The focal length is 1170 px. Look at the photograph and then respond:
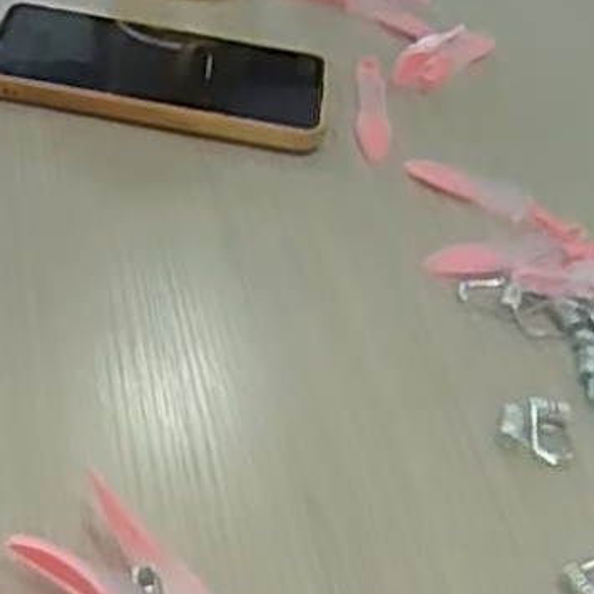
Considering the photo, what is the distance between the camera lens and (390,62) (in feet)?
1.85

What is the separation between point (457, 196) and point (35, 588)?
0.26 m

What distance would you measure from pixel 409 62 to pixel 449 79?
0.02m

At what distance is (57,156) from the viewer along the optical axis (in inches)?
19.07

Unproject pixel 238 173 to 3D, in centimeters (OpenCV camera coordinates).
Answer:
(-2.5, -5.3, 49.4)

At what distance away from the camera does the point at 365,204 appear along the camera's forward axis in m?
0.48

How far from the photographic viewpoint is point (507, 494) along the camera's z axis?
39.6 cm

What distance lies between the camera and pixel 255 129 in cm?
50.1

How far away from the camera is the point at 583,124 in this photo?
57.1 cm

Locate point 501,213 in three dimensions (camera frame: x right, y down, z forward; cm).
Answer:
(8.4, -3.6, 49.8)

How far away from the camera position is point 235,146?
1.640 ft

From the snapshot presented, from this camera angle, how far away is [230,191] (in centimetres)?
48.7

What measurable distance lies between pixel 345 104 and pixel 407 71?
0.05m

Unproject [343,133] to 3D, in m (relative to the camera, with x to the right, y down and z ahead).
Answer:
(0.021, -0.073, 0.518)

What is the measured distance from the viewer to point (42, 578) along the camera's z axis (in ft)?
1.06
